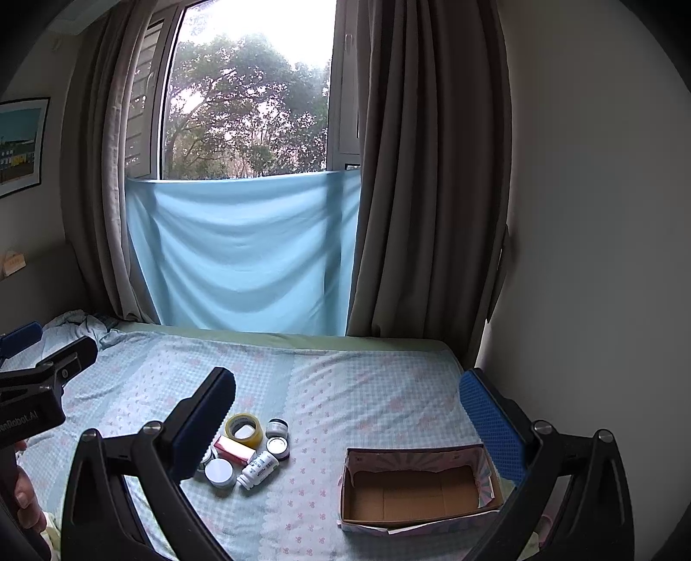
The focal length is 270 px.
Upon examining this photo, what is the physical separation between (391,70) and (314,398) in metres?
1.05

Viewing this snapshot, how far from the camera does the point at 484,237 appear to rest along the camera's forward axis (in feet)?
2.73

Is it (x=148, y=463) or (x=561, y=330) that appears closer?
(x=148, y=463)

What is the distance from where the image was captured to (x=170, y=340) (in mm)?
900

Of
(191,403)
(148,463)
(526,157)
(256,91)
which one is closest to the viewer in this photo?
(148,463)

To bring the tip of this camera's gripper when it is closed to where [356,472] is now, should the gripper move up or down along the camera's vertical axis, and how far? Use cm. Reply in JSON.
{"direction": "down", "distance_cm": 36.6}

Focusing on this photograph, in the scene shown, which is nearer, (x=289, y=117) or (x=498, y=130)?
(x=498, y=130)

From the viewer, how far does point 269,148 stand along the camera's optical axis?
97.7 cm

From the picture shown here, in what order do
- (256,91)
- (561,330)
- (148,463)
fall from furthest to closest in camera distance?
(256,91) > (561,330) > (148,463)

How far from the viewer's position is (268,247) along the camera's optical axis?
3.612ft

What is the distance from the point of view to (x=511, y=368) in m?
0.77

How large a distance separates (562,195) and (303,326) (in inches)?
46.65

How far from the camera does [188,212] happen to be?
101.8 centimetres

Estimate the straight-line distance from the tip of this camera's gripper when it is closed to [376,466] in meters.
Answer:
0.50

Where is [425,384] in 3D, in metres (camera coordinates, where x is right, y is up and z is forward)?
(0.251, -0.283, 0.779)

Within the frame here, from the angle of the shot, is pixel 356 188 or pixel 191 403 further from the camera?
pixel 356 188

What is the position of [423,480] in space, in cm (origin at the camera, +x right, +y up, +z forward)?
(17.7, -42.4, 47.9)

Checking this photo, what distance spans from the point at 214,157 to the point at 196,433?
124.9cm

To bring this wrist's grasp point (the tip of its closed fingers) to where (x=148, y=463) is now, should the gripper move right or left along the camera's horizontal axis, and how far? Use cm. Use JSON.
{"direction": "left", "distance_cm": 5.6}

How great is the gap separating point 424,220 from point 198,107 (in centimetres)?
115.2

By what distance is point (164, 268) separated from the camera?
1123mm

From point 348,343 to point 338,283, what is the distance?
0.31m

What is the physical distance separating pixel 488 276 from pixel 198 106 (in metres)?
1.47

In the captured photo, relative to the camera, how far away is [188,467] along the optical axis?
0.06 metres

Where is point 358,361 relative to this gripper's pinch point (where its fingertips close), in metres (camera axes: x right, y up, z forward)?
(0.042, -0.191, 0.751)

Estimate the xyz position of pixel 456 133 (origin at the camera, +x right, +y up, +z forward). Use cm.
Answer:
(36.9, 53.8, 70.5)

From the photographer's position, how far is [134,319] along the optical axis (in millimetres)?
1014
